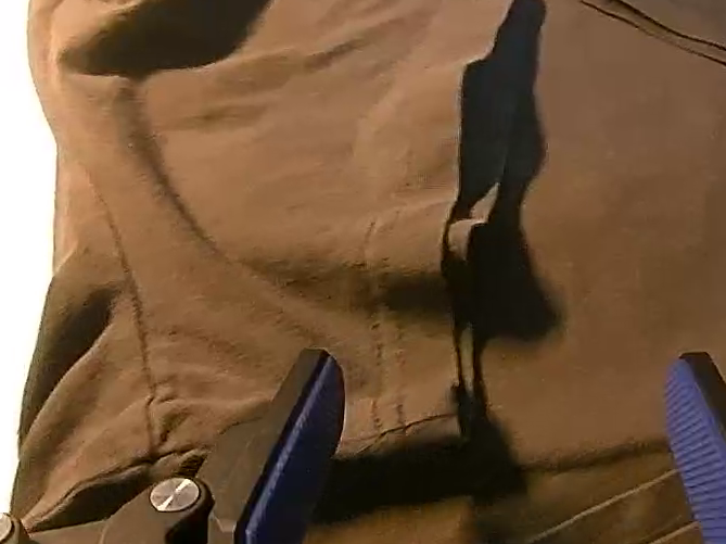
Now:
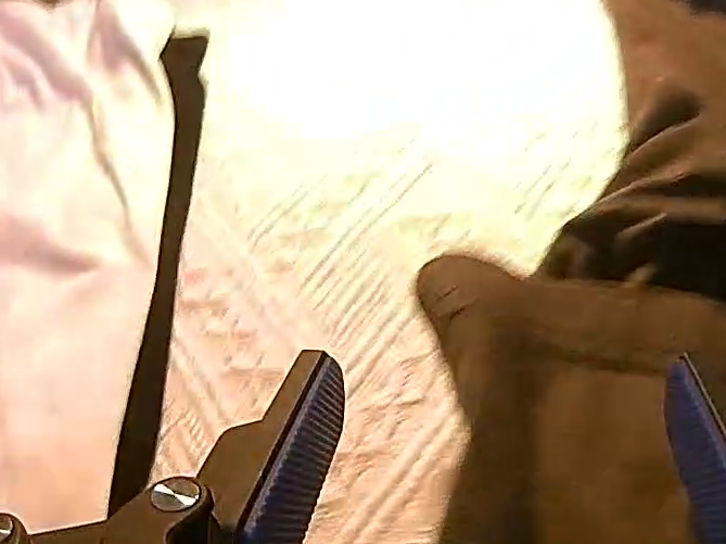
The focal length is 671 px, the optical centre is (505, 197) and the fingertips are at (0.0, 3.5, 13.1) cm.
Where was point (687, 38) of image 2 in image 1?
[117, 134]
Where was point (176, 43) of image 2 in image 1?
out of view
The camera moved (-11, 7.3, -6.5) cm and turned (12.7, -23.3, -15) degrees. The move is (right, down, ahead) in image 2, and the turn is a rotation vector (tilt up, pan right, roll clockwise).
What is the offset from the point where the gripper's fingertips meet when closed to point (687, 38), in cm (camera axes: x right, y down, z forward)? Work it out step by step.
Same point in image 1: (117, 134)
Lens distortion: too large to triangulate
Depth by eye ≈ 26.5 cm
Right of the camera ≈ 7.6 cm
Down from the camera ≈ -6.6 cm
Offset = (right, down, depth) − fingertips = (7.6, -6.6, 26.5) − (0.0, 3.5, 13.1) = (7.6, -10.1, 13.4) cm
Would the fingertips close on that exact spot? no
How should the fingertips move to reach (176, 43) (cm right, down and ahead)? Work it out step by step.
Same point in image 1: out of view, so can't triangulate
Depth by eye ≈ 30.5 cm
Right of the camera ≈ -16.7 cm
Down from the camera ≈ -7.8 cm
Offset = (right, down, depth) − fingertips = (-16.7, -7.8, 30.5) − (0.0, 3.5, 13.1) = (-16.7, -11.3, 17.4) cm
Would the fingertips close on that exact spot? no
